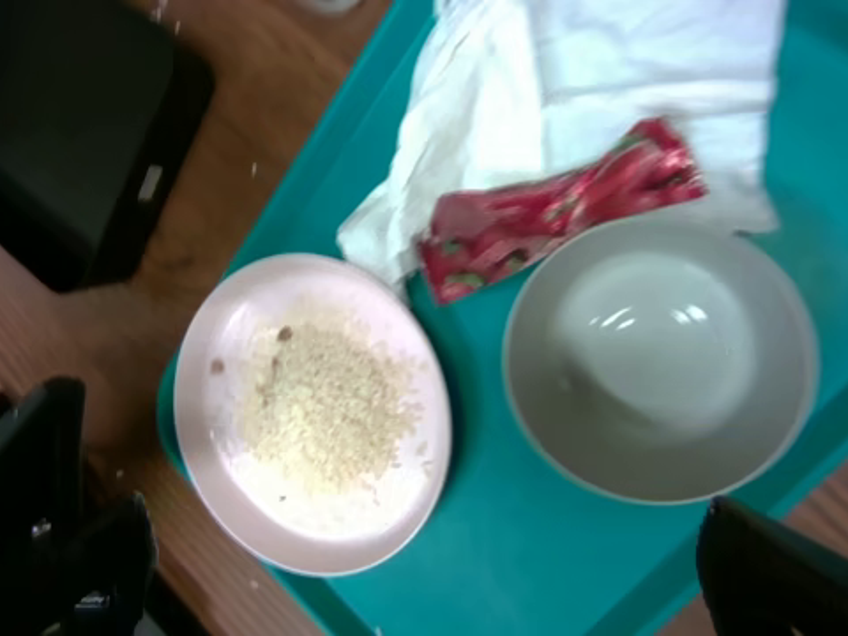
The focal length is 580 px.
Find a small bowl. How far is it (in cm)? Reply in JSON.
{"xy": [661, 355], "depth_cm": 27.3}
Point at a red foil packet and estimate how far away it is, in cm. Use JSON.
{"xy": [500, 228], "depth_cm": 25.8}
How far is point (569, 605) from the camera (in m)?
0.30
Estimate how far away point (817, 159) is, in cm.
25.0
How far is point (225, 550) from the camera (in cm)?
38.5
